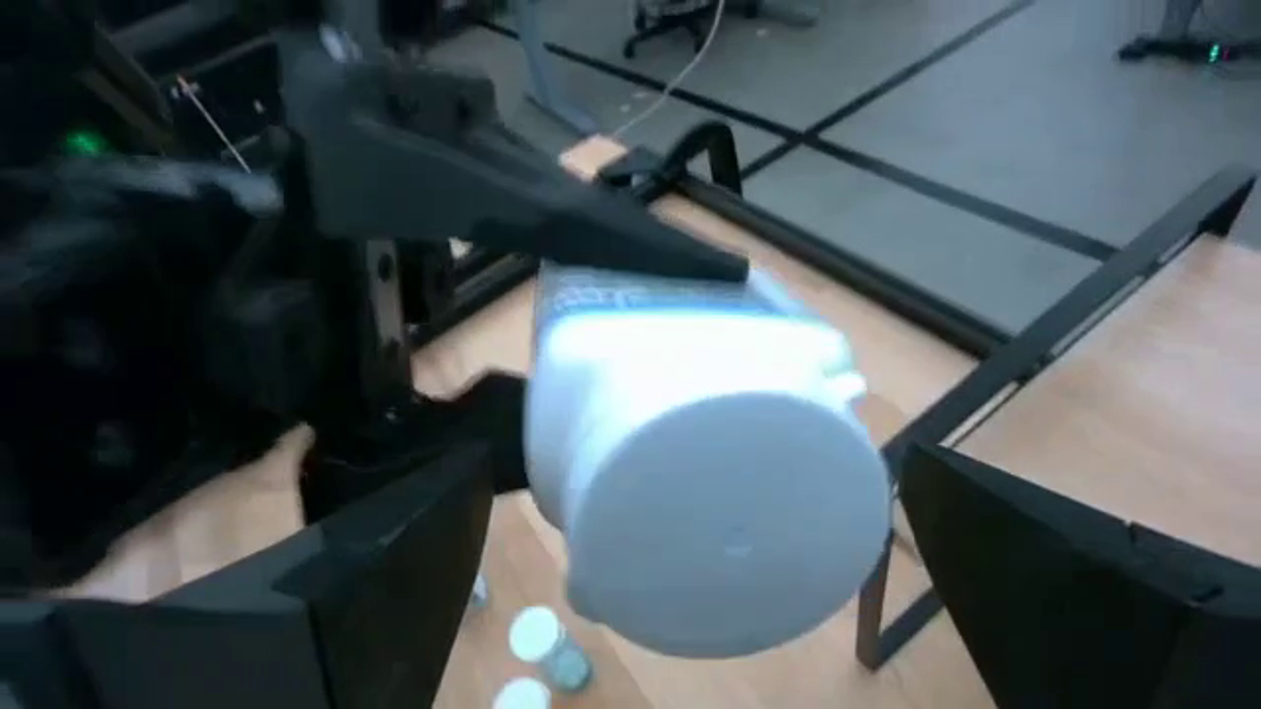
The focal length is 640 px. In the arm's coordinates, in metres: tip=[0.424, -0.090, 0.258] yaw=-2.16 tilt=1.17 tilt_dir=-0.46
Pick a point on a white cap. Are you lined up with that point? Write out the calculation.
White cap: pixel (536, 633)
Where the gripper would land, going straight down: (695, 467)
Offset right in the image ≈ -0.118 m
Offset up in the image ≈ 0.062 m (measured parallel to the ground, though from here the point appears below the landing spot)
Image right, in the arm's axes = (cos(yaw), sin(yaw)) = (cos(-2.16), sin(-2.16)) = (-0.556, -0.831)
Image up, in the arm's axes = (-sin(yaw), cos(yaw)) = (0.831, -0.556)
Move = offset right · image right + offset up · image up = -0.118 · (-0.556, -0.831) + 0.062 · (0.831, -0.556) = (0.117, 0.064) m
Target = tip + move = (0.424, -0.090) + (0.117, 0.064) = (0.541, -0.026) m
Distance to move = √(0.117² + 0.064²) = 0.133 m
Lined up (within 0.02 m)? 0.133 ≥ 0.02, so no
